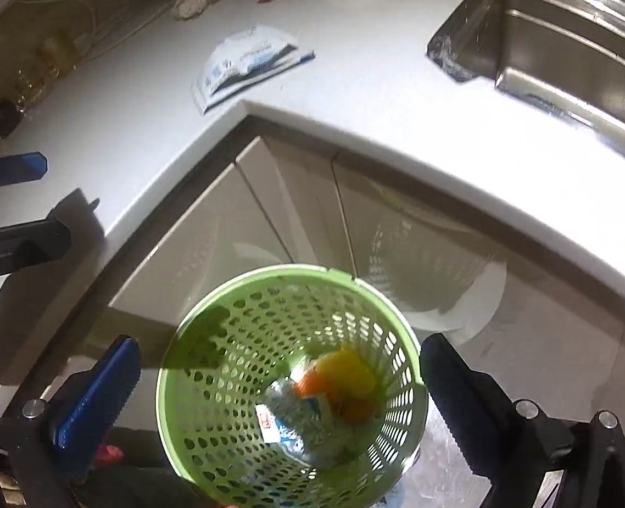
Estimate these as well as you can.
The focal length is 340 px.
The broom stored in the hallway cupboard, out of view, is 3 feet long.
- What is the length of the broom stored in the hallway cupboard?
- 3 feet.
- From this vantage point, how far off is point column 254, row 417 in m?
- It's about 0.478 meters away.
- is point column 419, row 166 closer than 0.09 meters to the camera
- nope
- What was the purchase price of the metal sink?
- The photo cannot show its price.
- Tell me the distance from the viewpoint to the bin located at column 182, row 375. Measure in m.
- Maybe 0.338 meters.
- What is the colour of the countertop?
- White.
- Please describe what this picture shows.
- A perforated green basket holding a few items is positioned between dark gripper fingers, in front of a pale countertop with a metal sink and a crumpled packet on it.
